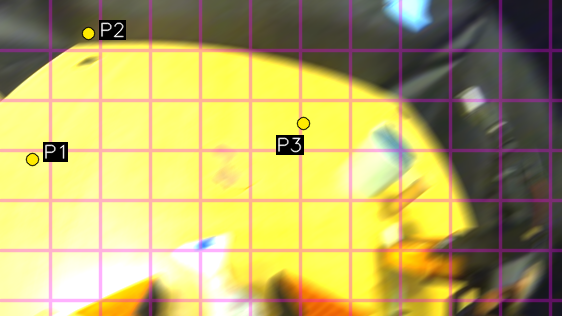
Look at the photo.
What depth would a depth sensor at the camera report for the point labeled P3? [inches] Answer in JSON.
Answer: {"estimate_in": 17.6}
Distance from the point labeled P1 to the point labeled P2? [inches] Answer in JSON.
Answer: {"estimate_in": 18.3}
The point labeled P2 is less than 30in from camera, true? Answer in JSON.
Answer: {"estimate": true}
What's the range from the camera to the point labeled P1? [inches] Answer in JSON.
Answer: {"estimate_in": 6.8}
